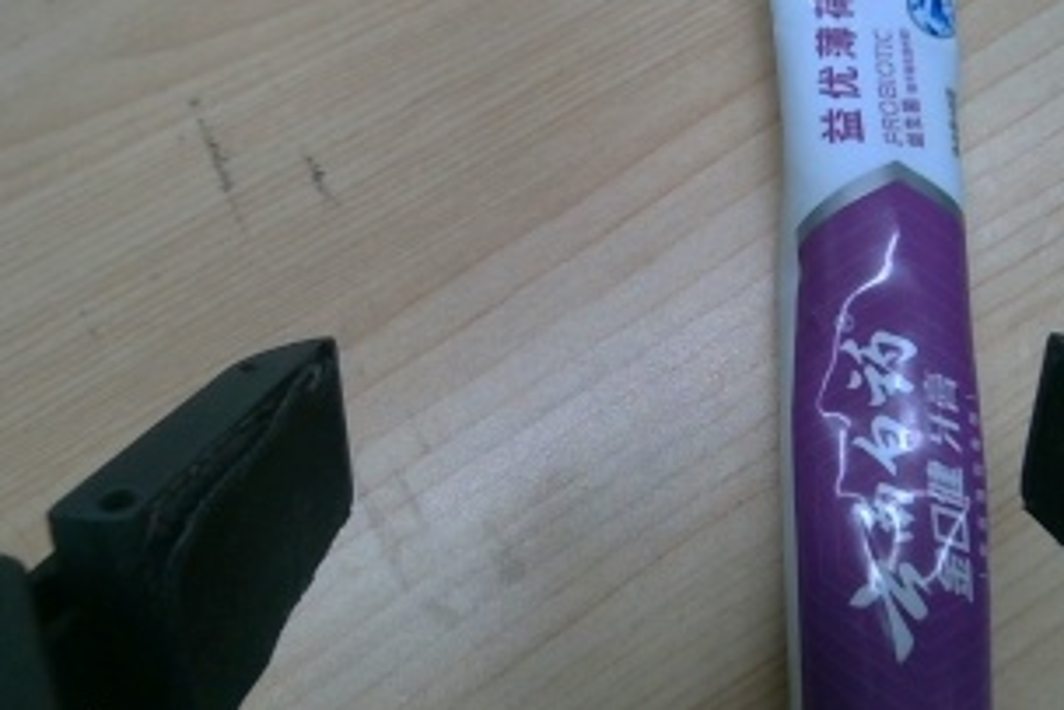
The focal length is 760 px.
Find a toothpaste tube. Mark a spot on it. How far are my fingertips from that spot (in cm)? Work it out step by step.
Where the fingertips would meet: pixel (671, 368), depth ~ 11.2 cm
Toothpaste tube: pixel (883, 442), depth ~ 13.0 cm
Forward = object depth - fingertip depth = 13.0 - 11.2 = 1.8 cm
Right of the fingertips ~ 3.8 cm
Down from the fingertips ~ 1.4 cm
Total distance = sqrt(forward**2 + right**2 + down**2) = sqrt(1.8**2 + 3.8**2 + 1.4**2) = 4.4 cm
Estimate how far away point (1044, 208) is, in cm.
15.7
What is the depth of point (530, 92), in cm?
17.8
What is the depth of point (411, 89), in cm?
18.2
